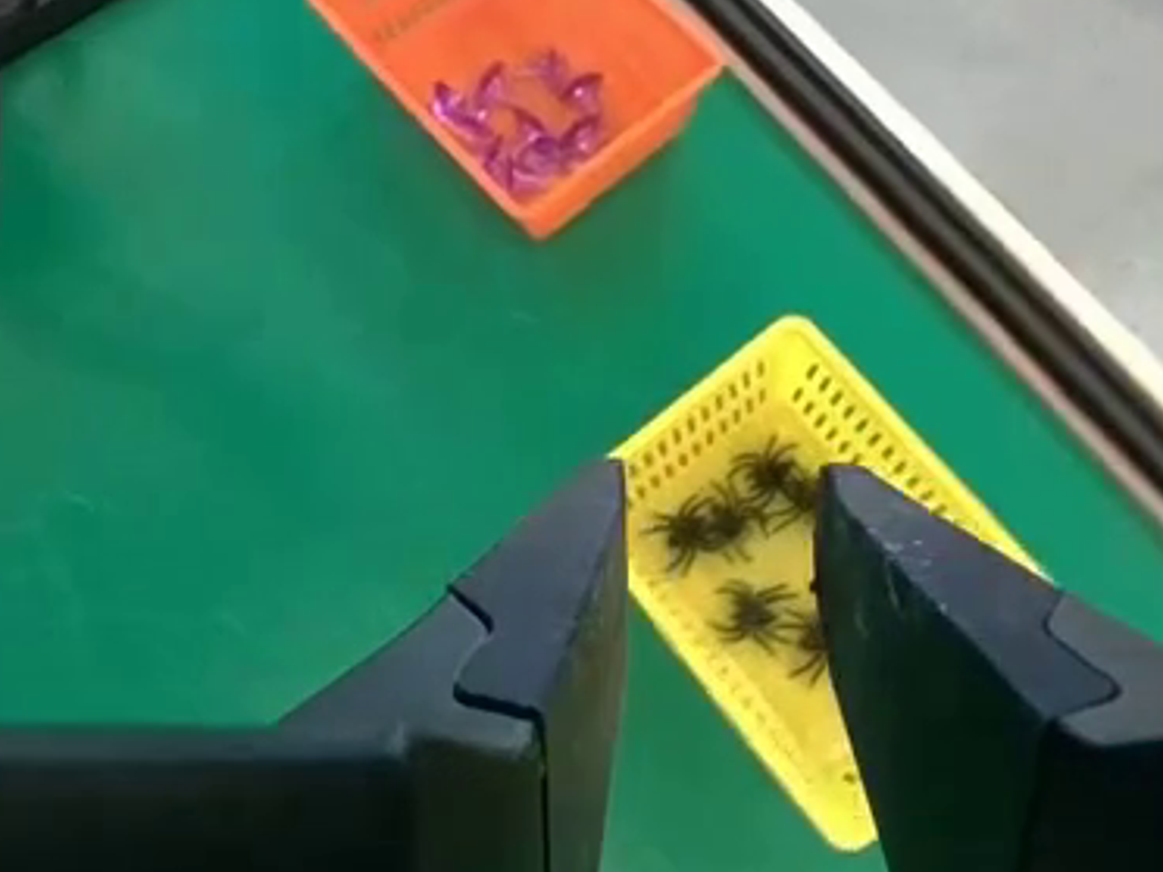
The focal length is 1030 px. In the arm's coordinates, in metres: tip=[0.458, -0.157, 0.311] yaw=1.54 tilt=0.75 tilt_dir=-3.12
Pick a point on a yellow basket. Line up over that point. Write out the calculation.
Yellow basket: pixel (789, 398)
Where the gripper would land: (722, 694)
Gap right in the picture ≈ 0.031 m
Gap up in the picture ≈ 0.119 m
Picture right, in the arm's axes = (cos(yaw), sin(yaw)) = (cos(1.54), sin(1.54)) = (0.031, 1.000)
Picture up, in the arm's axes = (-sin(yaw), cos(yaw)) = (-1.000, 0.031)
Move = gap right · picture right + gap up · picture up = 0.031 · (0.031, 1.000) + 0.119 · (-1.000, 0.031) = (-0.118, 0.035) m
New position = tip + move = (0.458, -0.157) + (-0.118, 0.035) = (0.340, -0.122) m
Distance to move = √((-0.118)² + 0.035²) = 0.123 m
Already lined up (within 0.02 m)? 0.123 ≥ 0.02, so no
